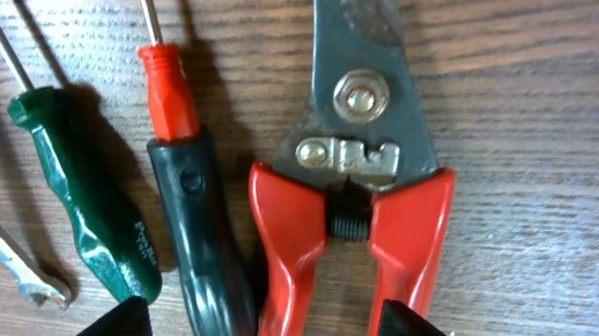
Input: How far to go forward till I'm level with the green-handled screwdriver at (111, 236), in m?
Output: 0.021 metres
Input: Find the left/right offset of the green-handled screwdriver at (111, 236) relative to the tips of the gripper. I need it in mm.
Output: Left by 45 millimetres
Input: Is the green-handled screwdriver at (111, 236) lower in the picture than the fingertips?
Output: No
